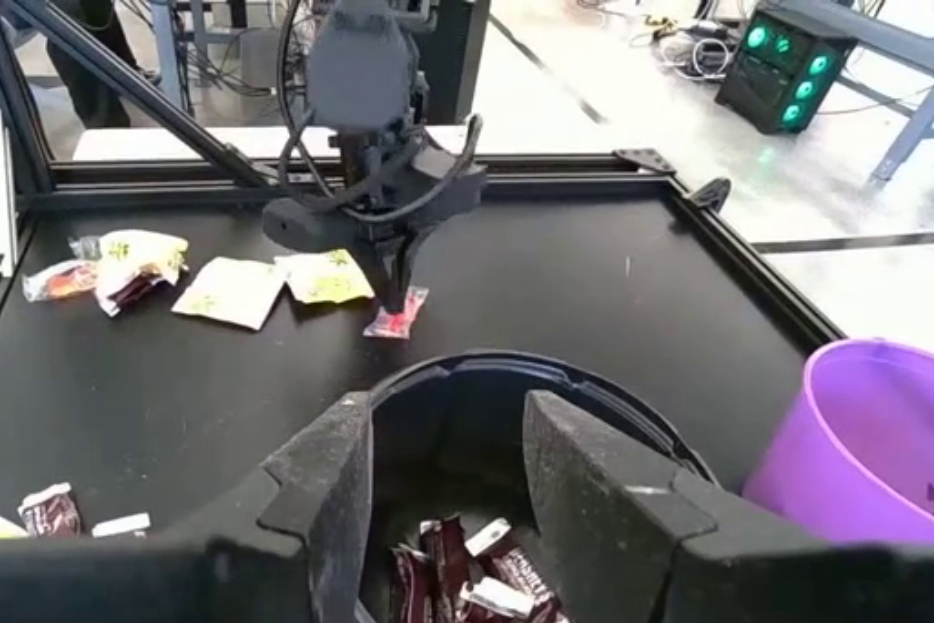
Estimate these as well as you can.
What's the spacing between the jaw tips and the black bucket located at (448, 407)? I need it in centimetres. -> Looks like 21.8 cm.
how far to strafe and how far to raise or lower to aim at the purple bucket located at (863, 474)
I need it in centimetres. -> Move 23.2 cm right and 12.2 cm down to align with the purple bucket located at (863, 474).
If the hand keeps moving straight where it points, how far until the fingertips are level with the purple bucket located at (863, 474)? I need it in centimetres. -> That'd be 16.0 cm.
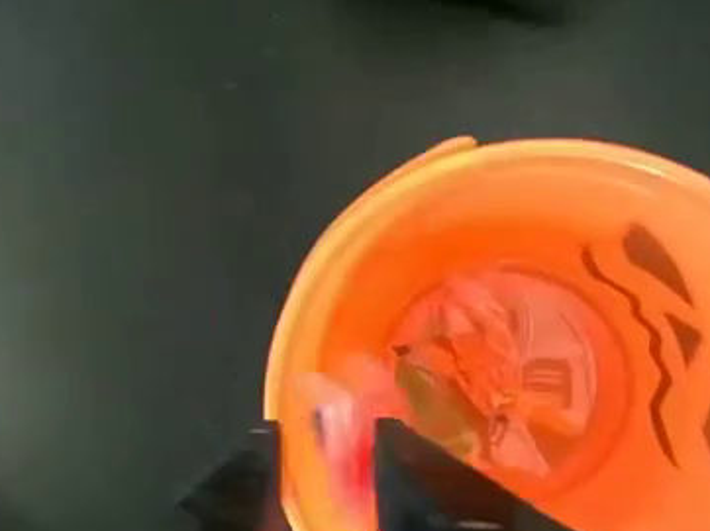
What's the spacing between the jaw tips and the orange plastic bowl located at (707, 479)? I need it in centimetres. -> Looks like 15.4 cm.
